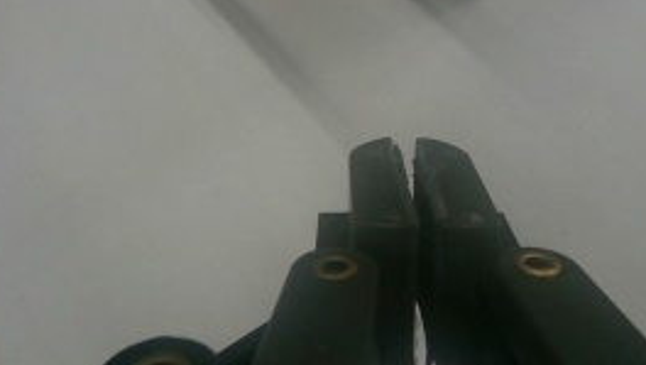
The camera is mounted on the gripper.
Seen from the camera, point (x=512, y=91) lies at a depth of 21.0 cm.
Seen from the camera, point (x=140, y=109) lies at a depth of 23.3 cm.
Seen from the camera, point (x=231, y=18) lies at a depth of 24.7 cm.
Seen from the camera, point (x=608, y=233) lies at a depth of 18.2 cm.
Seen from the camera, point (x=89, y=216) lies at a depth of 21.6 cm.
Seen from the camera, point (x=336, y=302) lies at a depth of 6.8 cm.
